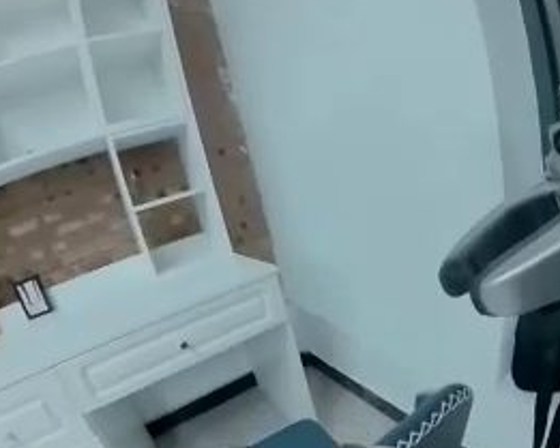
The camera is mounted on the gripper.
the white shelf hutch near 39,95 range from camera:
1.07m
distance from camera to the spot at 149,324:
0.72m
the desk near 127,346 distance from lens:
0.70m
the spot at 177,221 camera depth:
1.40m
